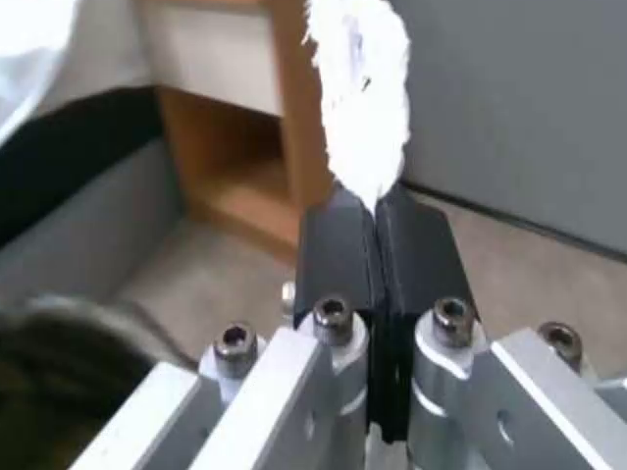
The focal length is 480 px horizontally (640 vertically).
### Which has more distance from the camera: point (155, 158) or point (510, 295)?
Point (155, 158).

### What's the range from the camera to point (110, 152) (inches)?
37.3 in.

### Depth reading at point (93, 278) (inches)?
37.1 in.

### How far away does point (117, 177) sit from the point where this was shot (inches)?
37.5 in.

